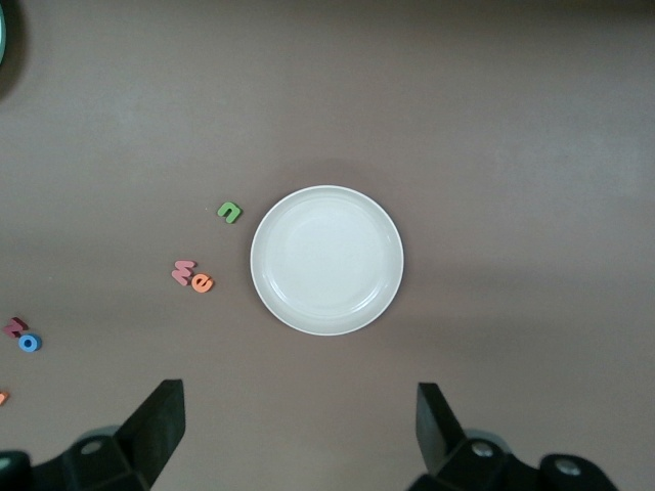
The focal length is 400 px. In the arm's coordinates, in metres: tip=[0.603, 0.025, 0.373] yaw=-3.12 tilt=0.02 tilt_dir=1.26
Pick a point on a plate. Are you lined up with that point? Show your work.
Plate: at (325, 251)
Where the gripper would land: (320, 255)
Error right in the image ≈ 0.007 m
Error up in the image ≈ 0.007 m
Image right, in the arm's axes = (cos(yaw), sin(yaw)) = (cos(-3.12), sin(-3.12)) = (-1.000, -0.022)
Image up, in the arm's axes = (-sin(yaw), cos(yaw)) = (0.022, -1.000)
Move = error right × image right + error up × image up = 0.007 × (-1.000, -0.022) + 0.007 × (0.022, -1.000) = (-0.007, -0.007) m
New position = tip + move = (0.603, 0.025) + (-0.007, -0.007) = (0.596, 0.018) m
Distance to move = √((-0.007)² + (-0.007)²) = 0.010 m
Lined up (within 0.02 m)? 0.010 < 0.02, so yes
